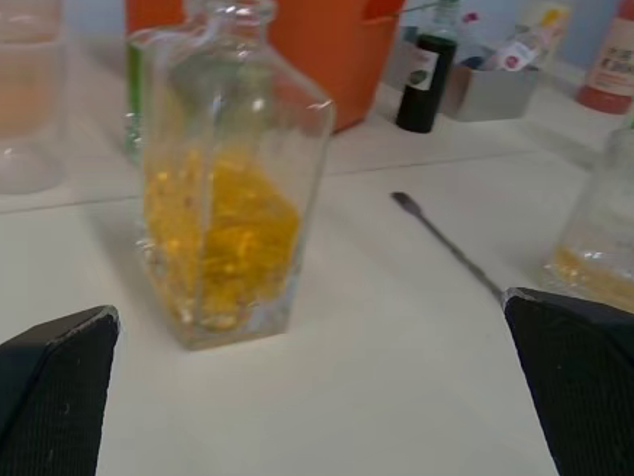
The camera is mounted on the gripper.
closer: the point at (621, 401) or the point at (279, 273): The point at (621, 401).
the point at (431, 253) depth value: 37.0 centimeters.
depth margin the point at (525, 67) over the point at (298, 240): 39.6 centimeters.
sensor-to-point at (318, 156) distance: 23.6 centimeters.
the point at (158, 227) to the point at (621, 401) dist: 21.6 centimeters.
